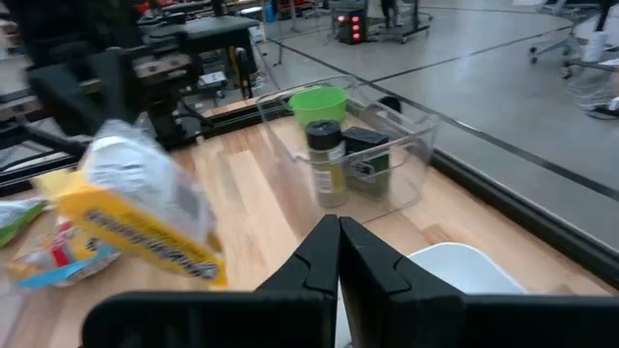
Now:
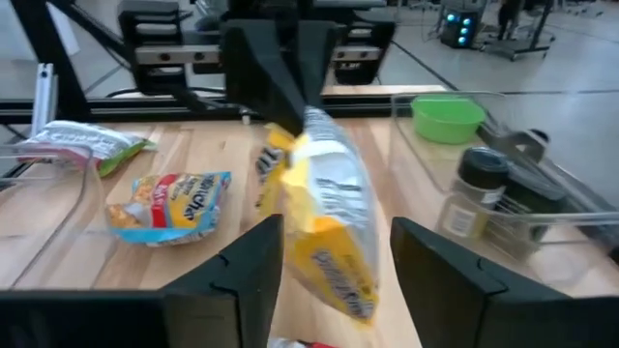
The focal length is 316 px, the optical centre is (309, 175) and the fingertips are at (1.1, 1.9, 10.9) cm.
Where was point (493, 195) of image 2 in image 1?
[336, 152]
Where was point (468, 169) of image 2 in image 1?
[311, 139]
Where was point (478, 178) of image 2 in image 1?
[320, 143]
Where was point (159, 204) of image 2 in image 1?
[58, 246]
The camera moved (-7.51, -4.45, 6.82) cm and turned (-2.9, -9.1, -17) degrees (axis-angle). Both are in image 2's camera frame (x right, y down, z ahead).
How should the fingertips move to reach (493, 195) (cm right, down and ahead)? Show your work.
Match in image 1: (336, 152)
Lens distortion: small
Corrected for the turn = (336, 152) rotated by (2.9, 9.1, 17) degrees = (395, 152)
Parallax in x = 395 − 493 = -98 px
Pixels from centre = 395 − 309 = 86 px
Depth = (focal length × move right − pixels from centre × move ahead) / parallax = (316 × (-7.51) − 86 × 6.82) / (-98) = (-2373.16 − 586.52) / (-98) = -2959.68 / (-98) = 30.2 cm
Right of the camera ≈ 17.8 cm
Down from the camera ≈ 2.0 cm
Offset = (right, down, depth) − fingertips = (17.8, 2.0, 30.2) − (1.1, 1.9, 10.9) = (16.7, 0.1, 19.3) cm
Would the fingertips close on that exact spot? no
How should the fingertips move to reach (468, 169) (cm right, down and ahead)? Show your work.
Match in image 1: (311, 139)
Lens distortion: small
Corrected for the turn = (311, 139) rotated by (2.9, 9.1, 17) degrees = (374, 132)
Parallax in x = 374 − 468 = -94 px
Pixels from centre = 374 − 309 = 65 px
Depth = (focal length × move right − pixels from centre × move ahead) / parallax = (316 × (-7.51) − 65 × 6.82) / (-94) = (-2373.16 − 443.3) / (-94) = -2816.46 / (-94) = 30.0 cm
Right of the camera ≈ 15.3 cm
Down from the camera ≈ -0.5 cm
Offset = (right, down, depth) − fingertips = (15.3, -0.5, 30.0) − (1.1, 1.9, 10.9) = (14.2, -2.4, 19.1) cm
Would the fingertips close on that exact spot? no
